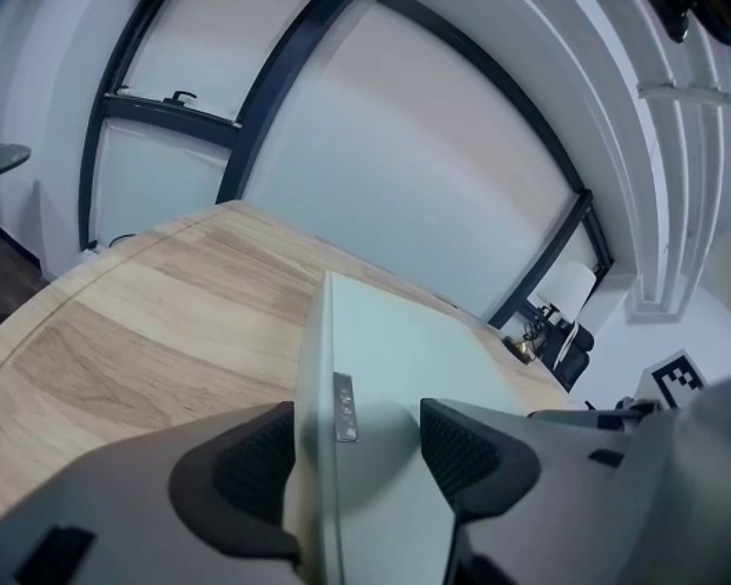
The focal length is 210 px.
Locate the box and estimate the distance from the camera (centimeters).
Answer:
[387,404], 10.2 centimeters

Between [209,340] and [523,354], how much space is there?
79.2 centimetres

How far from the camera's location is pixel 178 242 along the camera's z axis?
201 millimetres

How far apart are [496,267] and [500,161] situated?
557 millimetres

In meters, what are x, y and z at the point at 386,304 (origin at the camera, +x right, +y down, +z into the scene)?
(0.017, 0.010, 0.173)

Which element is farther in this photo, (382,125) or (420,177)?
(420,177)

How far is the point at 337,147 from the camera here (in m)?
0.718

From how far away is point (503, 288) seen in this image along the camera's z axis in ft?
3.760

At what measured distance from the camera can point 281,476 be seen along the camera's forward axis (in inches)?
2.54

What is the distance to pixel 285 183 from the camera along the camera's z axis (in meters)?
0.755

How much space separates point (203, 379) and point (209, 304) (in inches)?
3.09

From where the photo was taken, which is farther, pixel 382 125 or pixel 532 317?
pixel 532 317

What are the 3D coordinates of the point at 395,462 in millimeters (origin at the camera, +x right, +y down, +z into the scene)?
(14, 77, 78)

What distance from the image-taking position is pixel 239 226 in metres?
0.330

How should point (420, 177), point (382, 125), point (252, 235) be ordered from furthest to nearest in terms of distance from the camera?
point (420, 177)
point (382, 125)
point (252, 235)

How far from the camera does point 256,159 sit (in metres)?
0.685

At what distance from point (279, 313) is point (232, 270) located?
0.084 metres

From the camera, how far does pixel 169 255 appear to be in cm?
17.7
